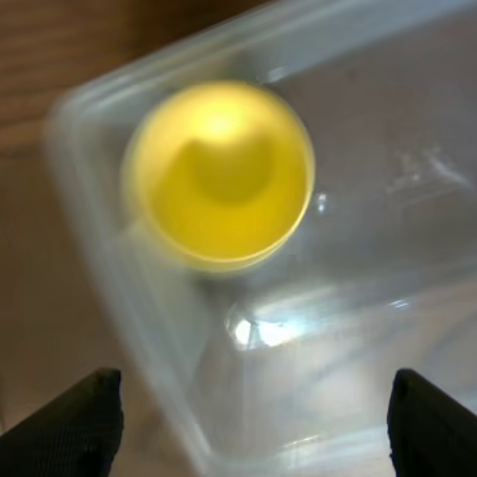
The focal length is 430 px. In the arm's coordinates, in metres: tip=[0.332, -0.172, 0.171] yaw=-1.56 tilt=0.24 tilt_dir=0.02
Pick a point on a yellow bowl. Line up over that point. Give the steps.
Yellow bowl: at (228, 220)
Spot straight below the gripper: (247, 235)
Gap right in the picture ≈ -0.008 m
Gap up in the picture ≈ 0.023 m
Picture right, in the arm's axes = (cos(yaw), sin(yaw)) = (cos(-1.56), sin(-1.56)) = (0.011, -1.000)
Picture up, in the arm's axes = (-sin(yaw), cos(yaw)) = (1.000, 0.011)
Move = gap right × picture right + gap up × picture up = -0.008 × (0.011, -1.000) + 0.023 × (1.000, 0.011) = (0.023, 0.008) m
Goal = tip + move = (0.332, -0.172) + (0.023, 0.008) = (0.355, -0.164) m
Distance to move = √(0.023² + 0.008²) = 0.024 m
Lined up before the move (within 0.02 m)? 0.024 ≥ 0.02, so no
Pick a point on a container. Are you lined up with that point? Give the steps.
Container: at (471, 264)
Spot straight below the gripper: (247, 235)
Gap right in the picture ≈ 0.143 m
Gap up in the picture ≈ -0.017 m
Picture right, in the arm's axes = (cos(yaw), sin(yaw)) = (cos(-1.56), sin(-1.56)) = (0.011, -1.000)
Picture up, in the arm's axes = (-sin(yaw), cos(yaw)) = (1.000, 0.011)
Move = gap right × picture right + gap up × picture up = 0.143 × (0.011, -1.000) + (-0.017) × (1.000, 0.011) = (-0.015, -0.143) m
Goal = tip + move = (0.332, -0.172) + (-0.015, -0.143) = (0.317, -0.315) m
Distance to move = √((-0.015)² + (-0.143)²) = 0.144 m
Lined up (within 0.02 m)? 0.144 ≥ 0.02, so no
